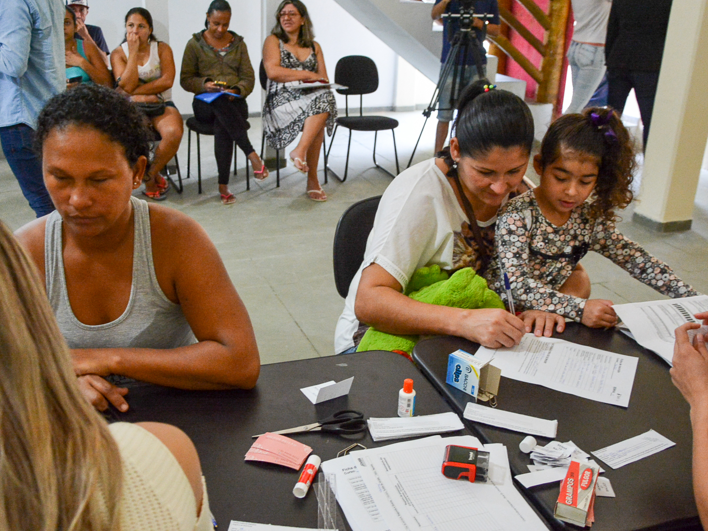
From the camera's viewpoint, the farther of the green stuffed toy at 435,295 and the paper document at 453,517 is the green stuffed toy.
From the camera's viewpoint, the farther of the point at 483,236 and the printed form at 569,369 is the point at 483,236.
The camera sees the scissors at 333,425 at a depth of 1.2 m.
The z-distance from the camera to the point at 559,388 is 1.3 m.
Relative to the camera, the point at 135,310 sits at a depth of 1.3 m.
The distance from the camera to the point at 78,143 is 1.3 m.
